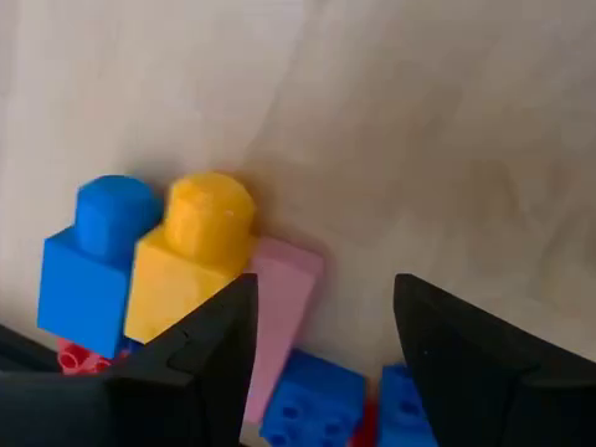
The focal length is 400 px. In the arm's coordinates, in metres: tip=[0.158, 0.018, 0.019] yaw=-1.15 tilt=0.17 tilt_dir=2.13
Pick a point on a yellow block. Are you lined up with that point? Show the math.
Yellow block: pixel (194, 253)
Where the gripper would land: (331, 247)
Gap right in the picture ~ -0.040 m
Gap up in the picture ~ 0.007 m
Picture right, in the arm's axes = (cos(yaw), sin(yaw)) = (cos(-1.15), sin(-1.15)) = (0.408, -0.913)
Picture up, in the arm's axes = (-sin(yaw), cos(yaw)) = (0.913, 0.408)
Move = gap right * picture right + gap up * picture up = -0.040 * (0.408, -0.913) + 0.007 * (0.913, 0.408) = (-0.010, 0.039) m
Target = tip + move = (0.158, 0.018) + (-0.010, 0.039) = (0.148, 0.057) m
Distance to move = sqrt((-0.010)**2 + 0.039**2) = 0.040 m
Lined up (within 0.02 m)? 0.040 >= 0.02, so no
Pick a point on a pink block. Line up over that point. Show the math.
Pink block: pixel (286, 298)
Where the gripper would land: (331, 247)
Gap right in the picture ~ -0.014 m
Gap up in the picture ~ -0.014 m
Picture right, in the arm's axes = (cos(yaw), sin(yaw)) = (cos(-1.15), sin(-1.15)) = (0.408, -0.913)
Picture up, in the arm's axes = (-sin(yaw), cos(yaw)) = (0.913, 0.408)
Move = gap right * picture right + gap up * picture up = -0.014 * (0.408, -0.913) + (-0.014) * (0.913, 0.408) = (-0.018, 0.007) m
Target = tip + move = (0.158, 0.018) + (-0.018, 0.007) = (0.140, 0.025) m
Distance to move = sqrt((-0.018)**2 + 0.007**2) = 0.019 m
Lined up before moving (within 0.02 m)? 0.019 < 0.02, so yes
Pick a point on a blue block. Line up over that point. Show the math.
Blue block: pixel (94, 270)
Where the gripper would land: (331, 247)
Gap right in the picture ~ -0.073 m
Gap up in the picture ~ -0.001 m
Picture right, in the arm's axes = (cos(yaw), sin(yaw)) = (cos(-1.15), sin(-1.15)) = (0.408, -0.913)
Picture up, in the arm's axes = (-sin(yaw), cos(yaw)) = (0.913, 0.408)
Move = gap right * picture right + gap up * picture up = -0.073 * (0.408, -0.913) + (-0.001) * (0.913, 0.408) = (-0.031, 0.066) m
Target = tip + move = (0.158, 0.018) + (-0.031, 0.066) = (0.127, 0.084) m
Distance to move = sqrt((-0.031)**2 + 0.066**2) = 0.073 m
Lined up before moving (within 0.02 m)? 0.073 >= 0.02, so no
